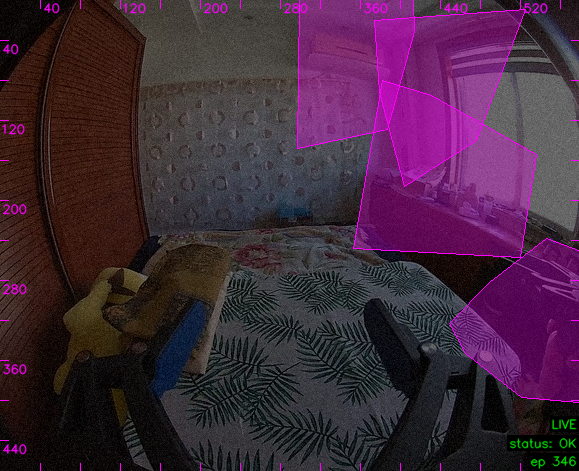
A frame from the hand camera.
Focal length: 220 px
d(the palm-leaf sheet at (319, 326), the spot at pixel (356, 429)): 0.202 meters
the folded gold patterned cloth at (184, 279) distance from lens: 0.398 meters
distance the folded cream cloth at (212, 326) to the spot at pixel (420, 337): 0.370 meters
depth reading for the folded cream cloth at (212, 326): 0.349 meters
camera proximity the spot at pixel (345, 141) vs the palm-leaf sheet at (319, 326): the palm-leaf sheet at (319, 326)
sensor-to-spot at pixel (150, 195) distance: 1.911 meters
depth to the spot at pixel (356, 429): 0.194 meters
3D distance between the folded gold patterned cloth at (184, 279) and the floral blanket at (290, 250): 0.891 meters
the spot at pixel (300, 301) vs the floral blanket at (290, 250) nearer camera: the spot at pixel (300, 301)
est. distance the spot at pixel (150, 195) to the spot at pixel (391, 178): 2.398 meters
